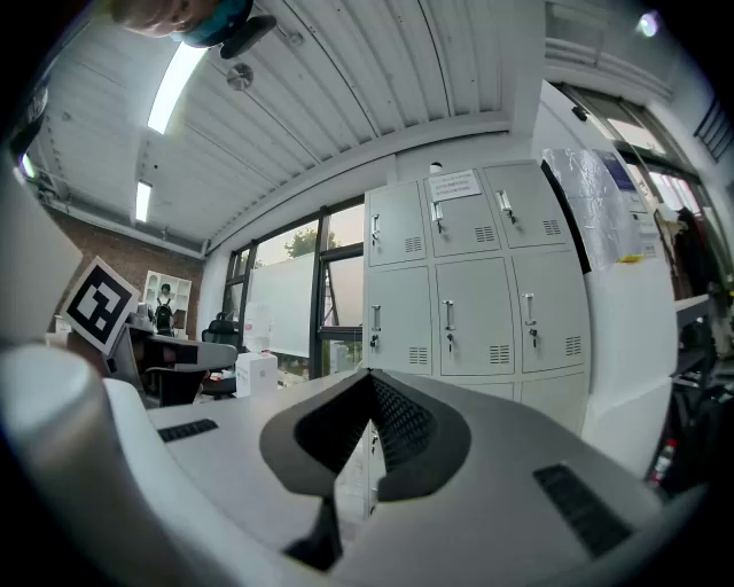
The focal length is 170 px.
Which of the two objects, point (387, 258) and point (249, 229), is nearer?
point (387, 258)

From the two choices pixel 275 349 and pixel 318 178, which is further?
pixel 275 349

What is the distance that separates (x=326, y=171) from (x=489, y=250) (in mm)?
1854

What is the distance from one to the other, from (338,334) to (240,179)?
7.949 feet

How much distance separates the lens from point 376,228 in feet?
2.678

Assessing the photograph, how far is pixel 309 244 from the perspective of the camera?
2200mm

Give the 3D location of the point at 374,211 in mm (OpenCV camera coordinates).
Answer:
(22, -387, 844)

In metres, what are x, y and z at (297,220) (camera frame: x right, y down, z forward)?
(-1.086, -0.993, 2.387)

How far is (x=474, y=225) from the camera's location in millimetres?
617

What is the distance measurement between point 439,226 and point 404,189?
29.3 cm

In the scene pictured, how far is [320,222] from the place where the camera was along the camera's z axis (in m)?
2.042

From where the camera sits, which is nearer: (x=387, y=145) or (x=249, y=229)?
(x=387, y=145)

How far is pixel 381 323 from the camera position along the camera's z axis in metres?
0.711

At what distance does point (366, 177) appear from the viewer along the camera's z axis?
5.494 ft

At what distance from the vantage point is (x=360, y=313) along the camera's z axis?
1800mm

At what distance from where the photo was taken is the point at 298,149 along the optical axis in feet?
5.039

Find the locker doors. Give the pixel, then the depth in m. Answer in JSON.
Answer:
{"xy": [482, 286], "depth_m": 0.568}

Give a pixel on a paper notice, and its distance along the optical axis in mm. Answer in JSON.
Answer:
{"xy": [457, 182], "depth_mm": 679}

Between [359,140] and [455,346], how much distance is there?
2023mm
